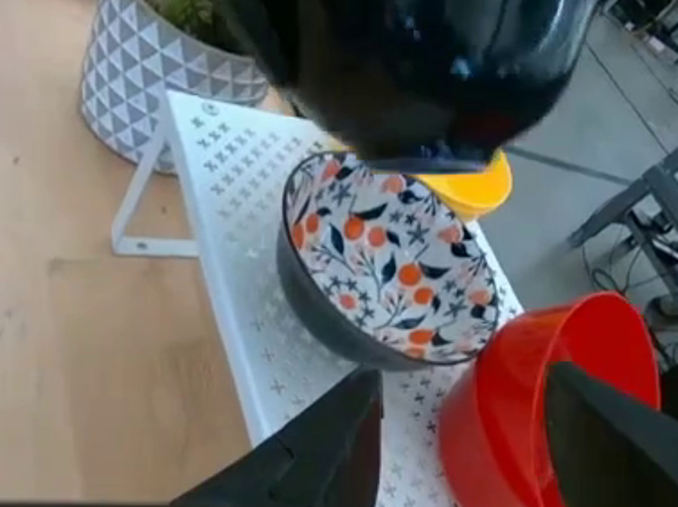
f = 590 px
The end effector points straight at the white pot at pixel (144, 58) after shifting 7 inches to the left and 2 inches up.
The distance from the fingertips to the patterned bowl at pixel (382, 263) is 8 inches.
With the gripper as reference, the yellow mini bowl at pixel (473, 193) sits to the right.
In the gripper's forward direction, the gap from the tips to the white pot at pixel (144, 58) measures 13 inches.
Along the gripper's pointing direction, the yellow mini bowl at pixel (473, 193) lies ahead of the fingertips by 11 inches.
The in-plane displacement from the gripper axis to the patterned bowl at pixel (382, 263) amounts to 1 inch to the left and 2 inches down.
